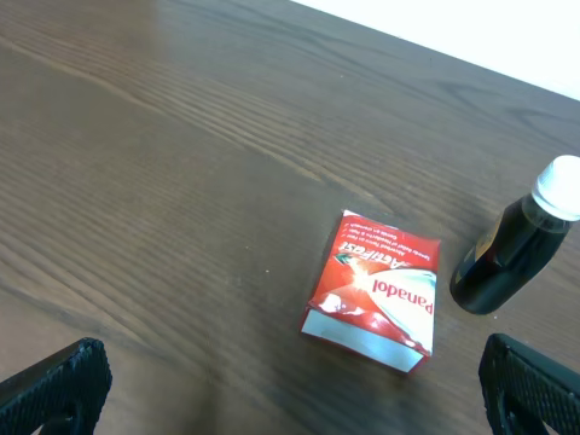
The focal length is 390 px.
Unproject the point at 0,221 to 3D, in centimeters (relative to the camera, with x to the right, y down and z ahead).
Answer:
(-19.3, 0.3, 25.7)

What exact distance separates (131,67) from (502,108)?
42.5cm

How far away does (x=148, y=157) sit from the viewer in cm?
31.9

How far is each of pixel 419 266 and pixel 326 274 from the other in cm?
6.0

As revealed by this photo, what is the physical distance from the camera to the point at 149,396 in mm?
202

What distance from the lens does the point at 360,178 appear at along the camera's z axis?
1.126 ft

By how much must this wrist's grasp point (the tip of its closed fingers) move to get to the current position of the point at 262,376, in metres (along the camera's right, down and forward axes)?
(-0.013, 0.055, 0.123)

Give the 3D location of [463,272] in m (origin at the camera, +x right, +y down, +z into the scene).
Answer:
(0.116, 0.037, 0.262)

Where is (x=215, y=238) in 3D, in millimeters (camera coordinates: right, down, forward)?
(-52, 15, 276)

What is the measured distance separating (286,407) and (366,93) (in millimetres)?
346

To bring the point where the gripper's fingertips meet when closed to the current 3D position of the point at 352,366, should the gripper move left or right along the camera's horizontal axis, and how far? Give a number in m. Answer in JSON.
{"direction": "right", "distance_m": 0.038}

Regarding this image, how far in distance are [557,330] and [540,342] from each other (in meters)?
0.020

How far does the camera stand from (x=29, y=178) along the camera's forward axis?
0.937 feet

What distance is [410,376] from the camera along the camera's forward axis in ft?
0.760

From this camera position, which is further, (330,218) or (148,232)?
(330,218)

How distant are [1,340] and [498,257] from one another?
285 millimetres

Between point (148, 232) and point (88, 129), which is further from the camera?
point (88, 129)

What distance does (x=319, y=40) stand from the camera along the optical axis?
513mm

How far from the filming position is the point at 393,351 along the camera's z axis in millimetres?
219

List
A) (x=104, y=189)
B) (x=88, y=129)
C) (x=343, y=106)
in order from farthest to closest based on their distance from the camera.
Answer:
(x=343, y=106), (x=88, y=129), (x=104, y=189)

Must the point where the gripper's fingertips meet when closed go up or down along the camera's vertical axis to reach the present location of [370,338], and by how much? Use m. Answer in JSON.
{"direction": "down", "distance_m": 0.034}

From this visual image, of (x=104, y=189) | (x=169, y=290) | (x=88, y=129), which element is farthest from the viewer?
(x=88, y=129)

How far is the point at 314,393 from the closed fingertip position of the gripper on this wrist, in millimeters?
138

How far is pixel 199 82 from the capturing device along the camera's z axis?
0.404 meters

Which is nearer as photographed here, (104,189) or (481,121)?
(104,189)

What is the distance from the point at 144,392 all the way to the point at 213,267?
85 mm

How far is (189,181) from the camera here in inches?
12.14
